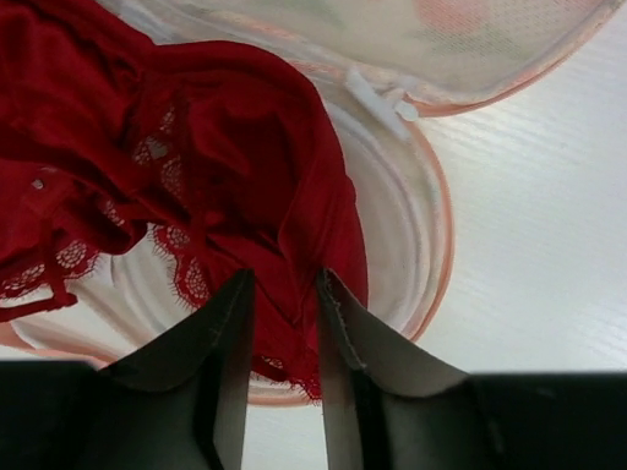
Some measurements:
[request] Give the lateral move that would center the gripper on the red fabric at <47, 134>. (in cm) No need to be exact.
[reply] 10 centimetres to the left
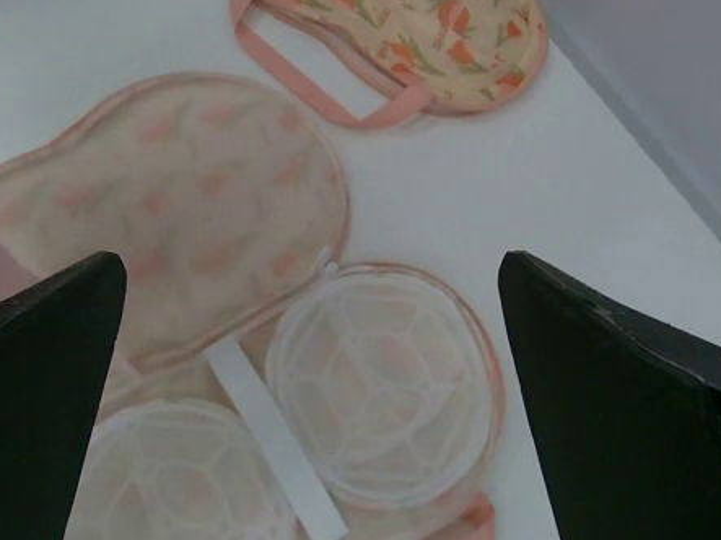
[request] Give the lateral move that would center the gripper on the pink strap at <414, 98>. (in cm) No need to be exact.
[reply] 7 centimetres to the right
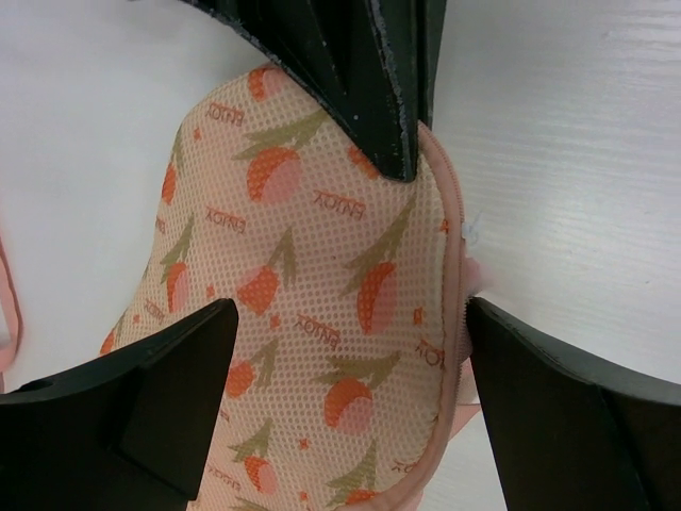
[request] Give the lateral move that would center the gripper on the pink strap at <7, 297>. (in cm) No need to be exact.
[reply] 26 centimetres to the left
